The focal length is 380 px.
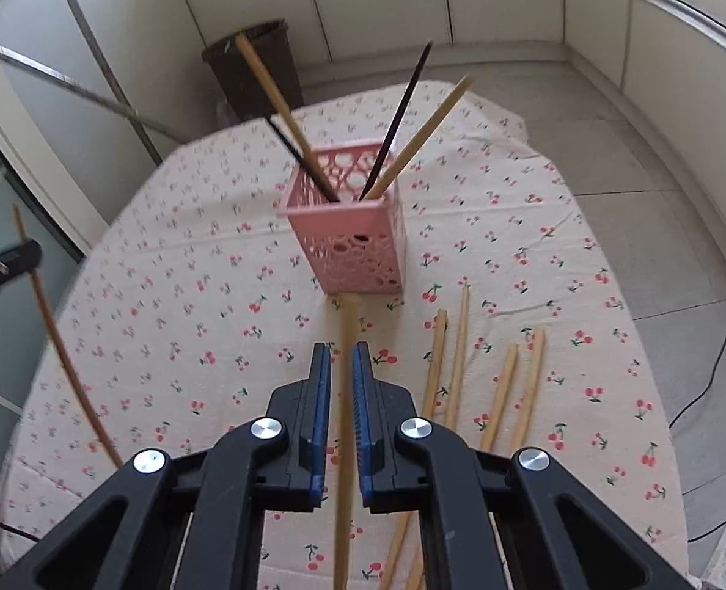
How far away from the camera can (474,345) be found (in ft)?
0.882

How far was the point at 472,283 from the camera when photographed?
29.9 centimetres

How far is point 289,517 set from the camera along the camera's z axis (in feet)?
0.727

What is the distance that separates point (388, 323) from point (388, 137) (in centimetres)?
14.0

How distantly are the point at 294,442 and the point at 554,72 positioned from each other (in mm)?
1344

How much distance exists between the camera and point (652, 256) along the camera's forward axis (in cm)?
55.2

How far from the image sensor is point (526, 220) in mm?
324

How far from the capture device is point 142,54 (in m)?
0.689

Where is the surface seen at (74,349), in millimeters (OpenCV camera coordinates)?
(-331, 72, 341)

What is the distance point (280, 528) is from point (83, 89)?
2.241ft

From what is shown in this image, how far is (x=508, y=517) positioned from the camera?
60mm

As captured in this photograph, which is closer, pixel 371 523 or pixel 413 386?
pixel 371 523

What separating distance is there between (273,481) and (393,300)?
249 mm

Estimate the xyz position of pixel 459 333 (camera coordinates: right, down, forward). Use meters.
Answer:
(0.072, 0.029, 0.275)

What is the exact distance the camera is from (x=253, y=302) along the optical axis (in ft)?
1.089

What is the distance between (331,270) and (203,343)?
0.448ft

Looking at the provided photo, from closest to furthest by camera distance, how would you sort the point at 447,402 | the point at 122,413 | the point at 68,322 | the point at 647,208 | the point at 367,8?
the point at 447,402 < the point at 122,413 < the point at 68,322 < the point at 647,208 < the point at 367,8

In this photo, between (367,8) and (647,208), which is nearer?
(647,208)

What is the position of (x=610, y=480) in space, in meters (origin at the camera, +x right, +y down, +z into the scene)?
(0.166, 0.127, 0.189)

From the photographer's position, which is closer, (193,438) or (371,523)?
(371,523)

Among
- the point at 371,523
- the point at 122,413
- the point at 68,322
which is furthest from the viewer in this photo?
the point at 68,322

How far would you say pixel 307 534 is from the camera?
8.37 inches

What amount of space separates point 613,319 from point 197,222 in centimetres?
44.3
